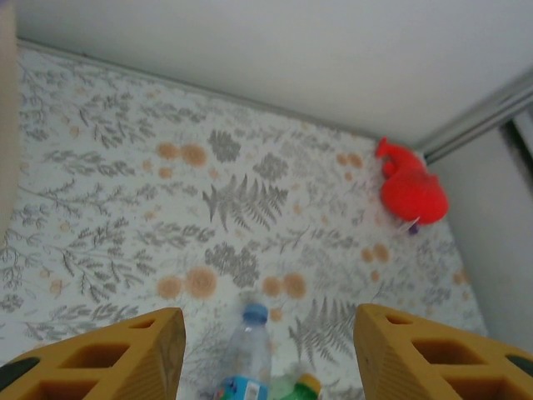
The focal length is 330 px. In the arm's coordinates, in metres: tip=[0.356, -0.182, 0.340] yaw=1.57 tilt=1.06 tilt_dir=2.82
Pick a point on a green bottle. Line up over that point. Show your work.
Green bottle: pixel (308, 387)
Where the gripper would land: (118, 372)
Offset right in the image ≈ 0.223 m
Offset up in the image ≈ -0.014 m
Image right, in the arm's axes = (cos(yaw), sin(yaw)) = (cos(1.57), sin(1.57)) = (0.001, 1.000)
Image up, in the arm's axes = (-sin(yaw), cos(yaw)) = (-1.000, 0.001)
Move = offset right × image right + offset up × image up = 0.223 × (0.001, 1.000) + (-0.014) × (-1.000, 0.001) = (0.014, 0.223) m
Target = tip + move = (0.356, -0.182) + (0.014, 0.223) = (0.370, 0.041) m
Length of the move = √(0.014² + 0.223²) = 0.223 m
Lined up before moving (within 0.02 m)? 0.223 ≥ 0.02, so no
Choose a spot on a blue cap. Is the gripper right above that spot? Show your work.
Blue cap: pixel (256, 312)
Where the gripper would land: (118, 372)
Offset right in the image ≈ 0.149 m
Offset up in the image ≈ 0.070 m
Image right, in the arm's axes = (cos(yaw), sin(yaw)) = (cos(1.57), sin(1.57)) = (0.001, 1.000)
Image up, in the arm's axes = (-sin(yaw), cos(yaw)) = (-1.000, 0.001)
Move = offset right × image right + offset up × image up = 0.149 × (0.001, 1.000) + 0.070 × (-1.000, 0.001) = (-0.070, 0.149) m
Target = tip + move = (0.356, -0.182) + (-0.070, 0.149) = (0.286, -0.033) m
Length of the move = √((-0.070)² + 0.149²) = 0.165 m
Lined up (within 0.02 m)? 0.165 ≥ 0.02, so no
